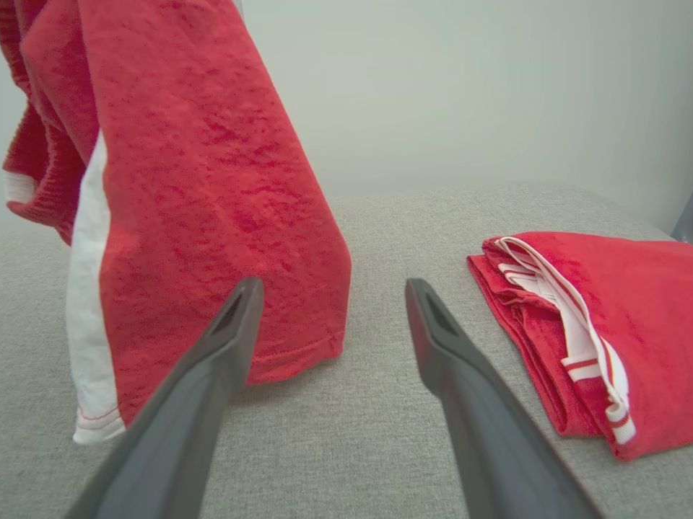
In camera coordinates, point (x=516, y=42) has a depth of 64 cm.
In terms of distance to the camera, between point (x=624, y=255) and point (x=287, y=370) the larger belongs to point (x=624, y=255).
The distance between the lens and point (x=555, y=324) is 24 cm.
